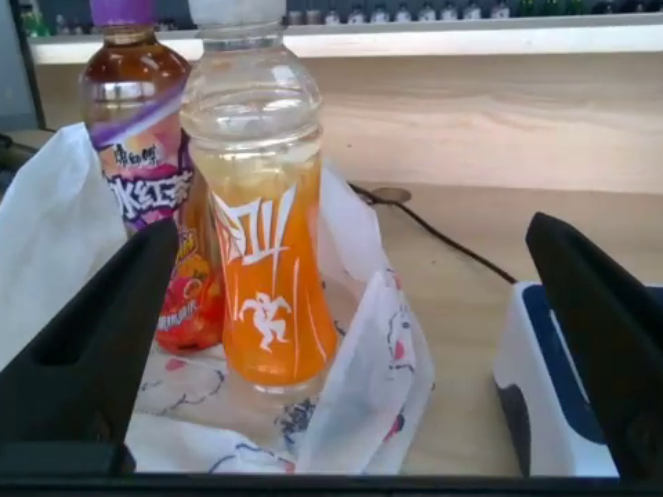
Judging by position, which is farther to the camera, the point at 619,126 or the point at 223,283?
the point at 619,126

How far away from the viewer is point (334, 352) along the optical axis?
10.82 inches

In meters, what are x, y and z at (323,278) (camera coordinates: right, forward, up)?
(-0.006, 0.348, -0.023)

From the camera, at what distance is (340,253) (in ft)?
1.06

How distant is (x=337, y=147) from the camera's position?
54.8 cm

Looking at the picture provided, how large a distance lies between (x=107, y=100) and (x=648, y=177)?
1.758 ft

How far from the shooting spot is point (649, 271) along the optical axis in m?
0.38

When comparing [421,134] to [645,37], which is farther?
[421,134]

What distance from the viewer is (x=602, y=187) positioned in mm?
512

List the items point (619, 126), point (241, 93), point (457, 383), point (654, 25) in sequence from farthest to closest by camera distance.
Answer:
1. point (619, 126)
2. point (654, 25)
3. point (457, 383)
4. point (241, 93)

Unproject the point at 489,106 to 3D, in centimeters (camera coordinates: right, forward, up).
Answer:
(17.2, 49.2, 15.5)

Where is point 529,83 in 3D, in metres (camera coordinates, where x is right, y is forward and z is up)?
(0.207, 0.472, 0.173)

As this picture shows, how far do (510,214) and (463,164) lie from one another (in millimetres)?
90

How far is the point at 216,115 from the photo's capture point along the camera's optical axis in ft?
0.60

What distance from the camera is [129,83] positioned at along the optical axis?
8.73 inches

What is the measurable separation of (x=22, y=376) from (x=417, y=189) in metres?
0.50

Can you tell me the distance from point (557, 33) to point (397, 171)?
23.2cm

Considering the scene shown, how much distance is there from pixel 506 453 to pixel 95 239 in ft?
1.06

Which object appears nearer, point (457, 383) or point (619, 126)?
point (457, 383)

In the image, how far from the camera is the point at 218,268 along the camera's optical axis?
29.9 cm

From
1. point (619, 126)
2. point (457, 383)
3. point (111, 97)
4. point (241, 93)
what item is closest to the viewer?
point (241, 93)

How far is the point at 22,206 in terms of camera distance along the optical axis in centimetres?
28.5

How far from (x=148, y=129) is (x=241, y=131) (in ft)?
0.23
